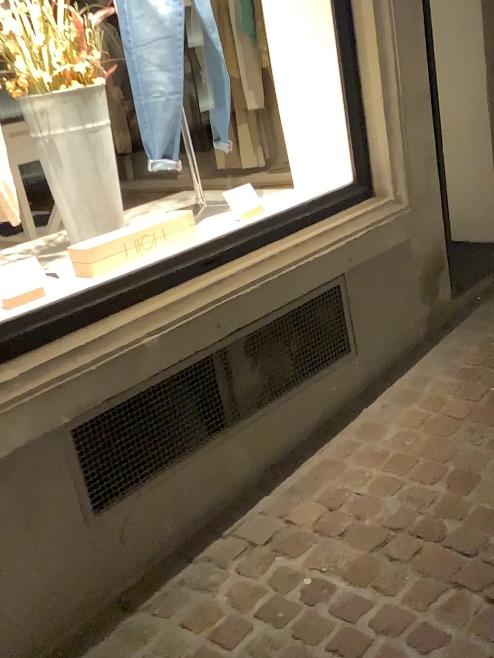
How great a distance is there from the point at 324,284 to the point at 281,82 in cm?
93

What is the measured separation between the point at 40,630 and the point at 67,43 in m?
1.69

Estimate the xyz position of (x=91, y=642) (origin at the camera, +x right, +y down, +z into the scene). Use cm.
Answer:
(-37, 75, 202)

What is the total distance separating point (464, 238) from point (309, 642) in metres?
2.55

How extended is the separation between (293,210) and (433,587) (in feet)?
4.48

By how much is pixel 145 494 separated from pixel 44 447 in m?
0.36

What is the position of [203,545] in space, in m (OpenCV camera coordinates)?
(-0.12, 0.59, 2.29)

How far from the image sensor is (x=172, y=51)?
9.20 ft

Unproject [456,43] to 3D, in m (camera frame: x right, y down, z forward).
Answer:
(0.94, -1.29, 3.66)

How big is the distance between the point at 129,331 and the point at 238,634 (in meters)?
0.79

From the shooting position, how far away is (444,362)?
2902mm

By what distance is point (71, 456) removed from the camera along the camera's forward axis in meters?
2.03

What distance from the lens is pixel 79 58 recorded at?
258cm

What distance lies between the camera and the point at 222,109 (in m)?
3.05

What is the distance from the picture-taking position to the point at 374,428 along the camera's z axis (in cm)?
263

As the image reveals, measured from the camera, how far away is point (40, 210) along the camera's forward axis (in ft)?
8.93

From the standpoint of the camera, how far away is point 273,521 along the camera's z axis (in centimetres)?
230

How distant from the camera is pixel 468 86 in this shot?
12.2 ft
